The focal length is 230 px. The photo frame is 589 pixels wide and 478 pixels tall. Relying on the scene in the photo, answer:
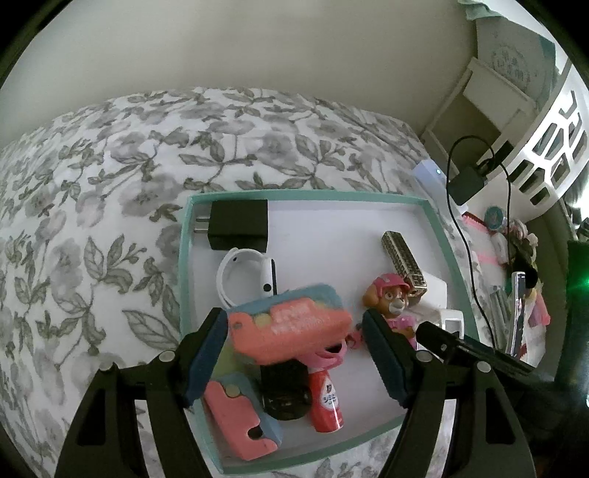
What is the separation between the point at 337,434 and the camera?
146 mm

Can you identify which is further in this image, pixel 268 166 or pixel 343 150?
pixel 343 150

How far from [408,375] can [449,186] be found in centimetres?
34.7

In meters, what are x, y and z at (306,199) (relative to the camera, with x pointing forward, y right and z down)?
(0.225, 0.013, -0.054)

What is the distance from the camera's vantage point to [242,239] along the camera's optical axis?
18.3 centimetres

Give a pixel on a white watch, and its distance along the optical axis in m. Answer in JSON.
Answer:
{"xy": [239, 272], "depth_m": 0.192}

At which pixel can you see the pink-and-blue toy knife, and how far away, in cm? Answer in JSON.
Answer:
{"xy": [291, 327], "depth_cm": 10.6}

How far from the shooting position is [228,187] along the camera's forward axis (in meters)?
0.233

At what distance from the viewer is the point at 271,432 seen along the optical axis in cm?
12.5

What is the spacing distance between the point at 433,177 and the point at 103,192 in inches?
18.76

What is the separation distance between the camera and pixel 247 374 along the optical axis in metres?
0.143

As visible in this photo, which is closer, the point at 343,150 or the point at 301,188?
the point at 301,188

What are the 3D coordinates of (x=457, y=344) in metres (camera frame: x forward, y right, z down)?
(0.109, 0.105, 0.059)

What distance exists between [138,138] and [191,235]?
207mm

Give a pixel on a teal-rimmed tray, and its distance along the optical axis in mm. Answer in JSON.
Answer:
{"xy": [306, 196], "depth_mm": 220}

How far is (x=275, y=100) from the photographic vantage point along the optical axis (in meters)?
0.342

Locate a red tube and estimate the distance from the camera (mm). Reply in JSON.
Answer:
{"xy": [326, 401], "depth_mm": 140}

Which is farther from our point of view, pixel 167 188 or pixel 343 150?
pixel 343 150

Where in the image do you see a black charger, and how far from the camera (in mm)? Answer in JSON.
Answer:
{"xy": [237, 224], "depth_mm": 182}

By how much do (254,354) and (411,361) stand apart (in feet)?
0.226

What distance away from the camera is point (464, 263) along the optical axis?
275 millimetres

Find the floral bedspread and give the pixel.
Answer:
[92,221]

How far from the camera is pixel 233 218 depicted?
18.4 cm
